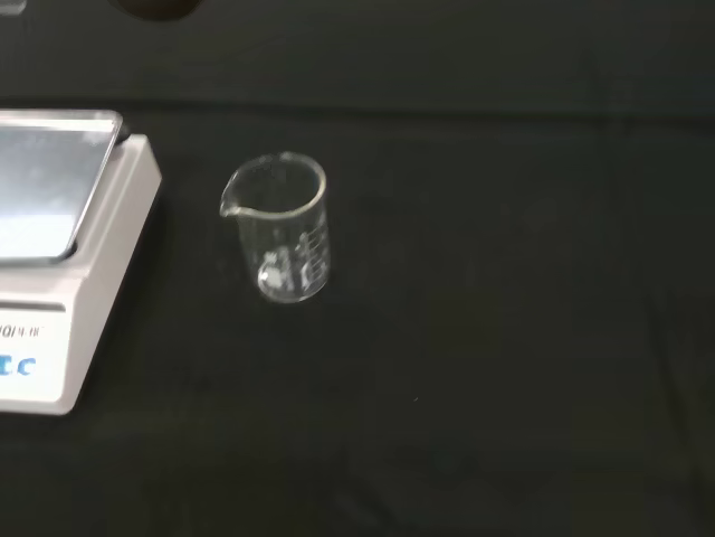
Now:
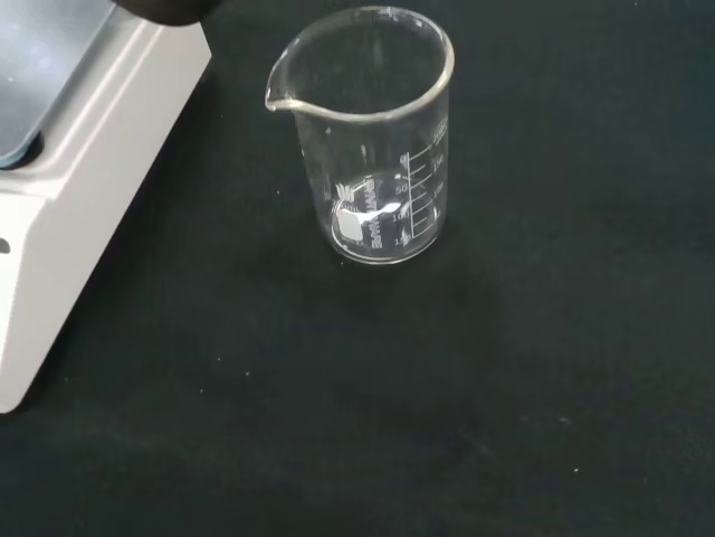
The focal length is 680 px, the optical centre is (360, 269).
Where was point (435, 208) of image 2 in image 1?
[323, 263]
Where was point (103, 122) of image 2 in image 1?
[108, 228]
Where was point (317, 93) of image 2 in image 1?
[249, 203]
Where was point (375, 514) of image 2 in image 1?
[305, 437]
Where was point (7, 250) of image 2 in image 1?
[64, 310]
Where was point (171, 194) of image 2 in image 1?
[149, 271]
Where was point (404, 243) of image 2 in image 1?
[307, 286]
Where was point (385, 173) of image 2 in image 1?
[291, 245]
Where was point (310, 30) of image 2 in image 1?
[242, 169]
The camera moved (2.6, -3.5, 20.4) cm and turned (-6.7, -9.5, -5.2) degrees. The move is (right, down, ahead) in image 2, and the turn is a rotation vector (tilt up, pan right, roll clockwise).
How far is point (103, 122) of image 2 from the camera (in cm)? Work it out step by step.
In image 1: (108, 228)
Lens distortion: small
With the camera's turn undone = (108, 228) rotated by (6.7, 9.5, 5.2) degrees = (235, 134)
Parallax in x = 235 − 103 = 132 px
Pixels from centre = 235 − 360 = -125 px
Depth = (focal length × move right − pixels from centre × move ahead) / parallax = (680 × 2.6 − (-125) × 20.4) / 132 = (1768 − (-2550)) / 132 = 4318 / 132 = 32.7 cm
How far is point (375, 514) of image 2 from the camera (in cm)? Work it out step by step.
In image 1: (305, 437)
Lens distortion: small
With the camera's turn undone = (305, 437) rotated by (6.7, 9.5, 5.2) degrees = (407, 354)
Parallax in y = 354 − 514 = -160 px
Pixels from centre = 354 − 269 = 85 px
Depth = (focal length × move down − pixels from centre × move ahead) / parallax = (680 × (-3.5) − 85 × 20.4) / (-160) = (-2380 − 1734) / (-160) = -4114 / (-160) = 25.7 cm
